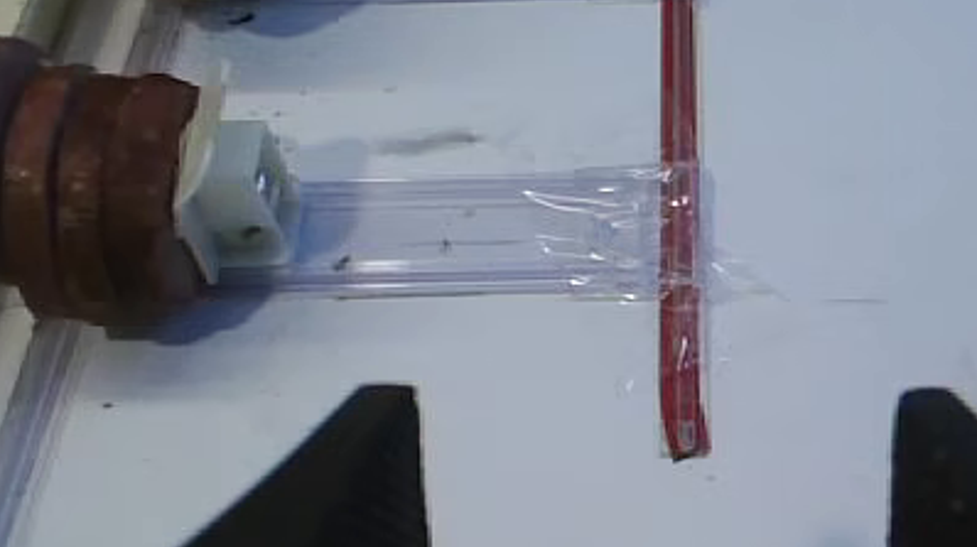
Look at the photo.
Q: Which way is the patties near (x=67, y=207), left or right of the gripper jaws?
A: Left.
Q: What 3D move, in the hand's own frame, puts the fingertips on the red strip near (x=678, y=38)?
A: 8 mm right, 31 mm down and 258 mm forward.
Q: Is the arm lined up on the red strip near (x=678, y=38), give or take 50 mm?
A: Yes.
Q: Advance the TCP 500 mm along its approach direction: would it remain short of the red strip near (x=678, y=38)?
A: No.
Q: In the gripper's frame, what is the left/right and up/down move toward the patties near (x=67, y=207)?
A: 132 mm left and 38 mm down.
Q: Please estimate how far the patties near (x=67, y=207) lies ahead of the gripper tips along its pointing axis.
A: 149 mm.
